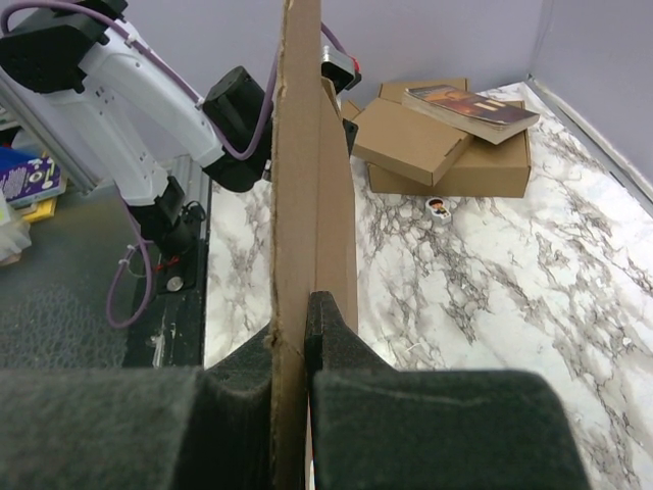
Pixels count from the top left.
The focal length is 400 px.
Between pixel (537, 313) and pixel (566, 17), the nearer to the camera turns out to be pixel (537, 313).
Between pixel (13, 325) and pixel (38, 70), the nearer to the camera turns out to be pixel (38, 70).
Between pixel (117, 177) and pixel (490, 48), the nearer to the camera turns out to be pixel (117, 177).
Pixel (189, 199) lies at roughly 0.836 m from the camera.
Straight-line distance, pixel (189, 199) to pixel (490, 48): 0.714 m.
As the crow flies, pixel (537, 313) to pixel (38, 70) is 0.675 m.
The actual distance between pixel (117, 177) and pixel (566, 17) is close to 0.841 m.
